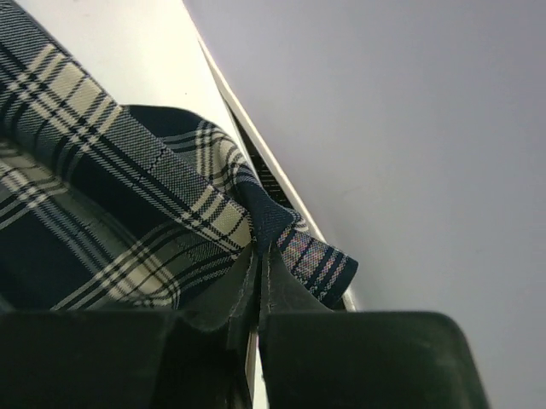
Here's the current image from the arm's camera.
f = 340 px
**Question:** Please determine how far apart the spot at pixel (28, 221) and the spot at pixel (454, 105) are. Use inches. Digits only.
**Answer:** 12.8

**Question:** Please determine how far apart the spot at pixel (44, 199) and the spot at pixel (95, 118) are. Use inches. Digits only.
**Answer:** 2.7

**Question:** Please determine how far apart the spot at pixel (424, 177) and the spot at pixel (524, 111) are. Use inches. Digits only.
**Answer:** 3.7

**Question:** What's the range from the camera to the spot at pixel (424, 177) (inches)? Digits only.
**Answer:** 12.5

